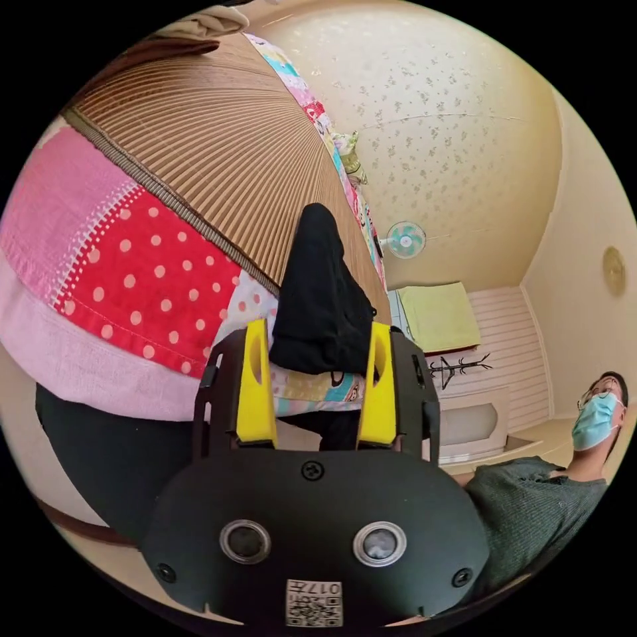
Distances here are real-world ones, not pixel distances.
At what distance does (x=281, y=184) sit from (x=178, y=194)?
22.9 centimetres

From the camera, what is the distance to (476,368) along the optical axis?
7.070ft

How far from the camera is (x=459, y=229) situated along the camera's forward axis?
5.844 ft

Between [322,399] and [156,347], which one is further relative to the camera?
[322,399]

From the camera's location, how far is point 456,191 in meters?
1.367

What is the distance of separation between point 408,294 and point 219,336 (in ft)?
9.974

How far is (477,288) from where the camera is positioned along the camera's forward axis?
268.4cm

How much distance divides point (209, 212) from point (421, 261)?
2822 millimetres

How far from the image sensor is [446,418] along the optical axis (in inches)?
82.57

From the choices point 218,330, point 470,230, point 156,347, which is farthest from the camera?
point 470,230

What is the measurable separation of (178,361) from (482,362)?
3.269 meters

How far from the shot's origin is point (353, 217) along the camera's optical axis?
95.0 cm

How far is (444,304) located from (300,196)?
2.939 m

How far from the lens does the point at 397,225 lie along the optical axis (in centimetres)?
167.4

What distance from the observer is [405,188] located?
1.482 metres

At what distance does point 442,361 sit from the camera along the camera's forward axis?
8.035ft

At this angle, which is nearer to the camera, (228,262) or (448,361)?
(228,262)

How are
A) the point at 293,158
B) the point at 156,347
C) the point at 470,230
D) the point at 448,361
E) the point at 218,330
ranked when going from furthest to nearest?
1. the point at 448,361
2. the point at 470,230
3. the point at 293,158
4. the point at 218,330
5. the point at 156,347

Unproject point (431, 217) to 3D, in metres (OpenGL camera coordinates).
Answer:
(1.295, 1.237, -1.741)

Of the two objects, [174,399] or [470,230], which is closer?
[174,399]

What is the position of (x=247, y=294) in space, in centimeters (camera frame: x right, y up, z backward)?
(-7.6, 3.2, -18.7)

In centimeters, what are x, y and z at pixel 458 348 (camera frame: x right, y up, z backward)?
(200.8, -34.6, -228.3)

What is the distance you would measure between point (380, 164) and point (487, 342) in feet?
9.455
